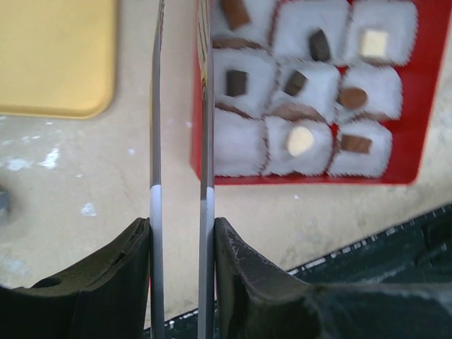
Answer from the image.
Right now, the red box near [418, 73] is 13.3 in from the gripper tips.
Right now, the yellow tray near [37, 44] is 10.4 in from the gripper tips.
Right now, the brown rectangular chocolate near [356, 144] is 11.7 in from the gripper tips.
